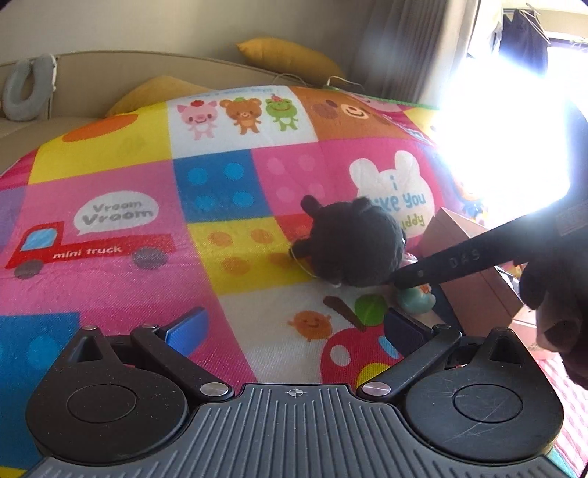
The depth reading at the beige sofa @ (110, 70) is 702 millimeters.
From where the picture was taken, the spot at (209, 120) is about 317 millimeters away.
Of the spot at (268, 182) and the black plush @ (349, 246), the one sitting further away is the spot at (268, 182).
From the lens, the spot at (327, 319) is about 199 millimeters away.
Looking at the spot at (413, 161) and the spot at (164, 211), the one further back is the spot at (413, 161).
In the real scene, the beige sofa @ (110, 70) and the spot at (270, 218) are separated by 996 millimeters, point to point.
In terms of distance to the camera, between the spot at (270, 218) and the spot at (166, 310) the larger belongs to the spot at (270, 218).
